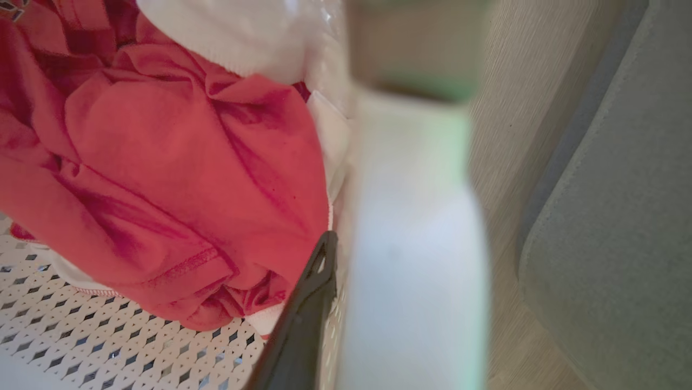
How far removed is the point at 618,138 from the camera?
7.89 inches

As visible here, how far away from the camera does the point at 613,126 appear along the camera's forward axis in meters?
0.21

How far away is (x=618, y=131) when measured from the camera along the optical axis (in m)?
0.20

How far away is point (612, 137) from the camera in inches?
8.04

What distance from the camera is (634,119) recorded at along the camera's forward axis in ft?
0.65

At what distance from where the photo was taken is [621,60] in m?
0.22

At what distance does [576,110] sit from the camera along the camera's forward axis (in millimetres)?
240

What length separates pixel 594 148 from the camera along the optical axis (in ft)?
0.69

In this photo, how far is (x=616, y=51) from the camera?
230 millimetres
